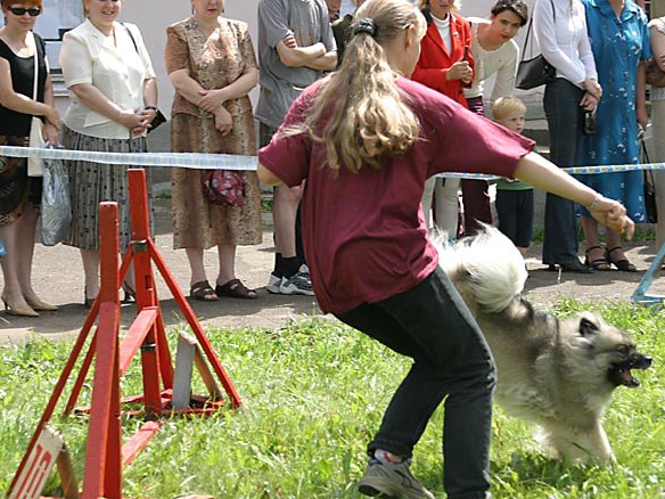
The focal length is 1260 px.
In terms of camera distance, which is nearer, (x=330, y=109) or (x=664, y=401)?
(x=330, y=109)

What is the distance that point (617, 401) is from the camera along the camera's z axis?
17.4ft

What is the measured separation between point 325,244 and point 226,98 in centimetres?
417

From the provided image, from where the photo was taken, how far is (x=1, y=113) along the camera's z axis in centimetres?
739

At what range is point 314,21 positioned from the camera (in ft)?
27.0

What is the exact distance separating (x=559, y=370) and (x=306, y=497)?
1.03 metres

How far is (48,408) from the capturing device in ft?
14.5

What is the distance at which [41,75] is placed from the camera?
296 inches

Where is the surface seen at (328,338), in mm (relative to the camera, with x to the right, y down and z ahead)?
(-21, 470, 6621)

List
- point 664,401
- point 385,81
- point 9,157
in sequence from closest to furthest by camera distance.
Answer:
point 385,81 < point 664,401 < point 9,157

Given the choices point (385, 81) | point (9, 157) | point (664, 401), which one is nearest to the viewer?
point (385, 81)

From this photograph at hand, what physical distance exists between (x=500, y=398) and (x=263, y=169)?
128 cm

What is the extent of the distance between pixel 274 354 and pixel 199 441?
161 centimetres

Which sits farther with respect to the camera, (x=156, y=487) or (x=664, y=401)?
(x=664, y=401)

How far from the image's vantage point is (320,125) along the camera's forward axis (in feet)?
12.7

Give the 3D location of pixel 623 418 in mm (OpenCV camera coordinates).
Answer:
(1164, 676, 5040)

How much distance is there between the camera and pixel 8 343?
6.65 metres

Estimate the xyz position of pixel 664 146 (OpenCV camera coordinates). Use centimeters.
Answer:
(246, -76, 933)

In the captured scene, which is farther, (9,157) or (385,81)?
(9,157)

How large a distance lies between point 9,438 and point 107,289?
1111 mm

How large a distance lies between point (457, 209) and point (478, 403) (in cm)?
456

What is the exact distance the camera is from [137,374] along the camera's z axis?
19.7 feet

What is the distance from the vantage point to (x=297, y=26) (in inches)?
320
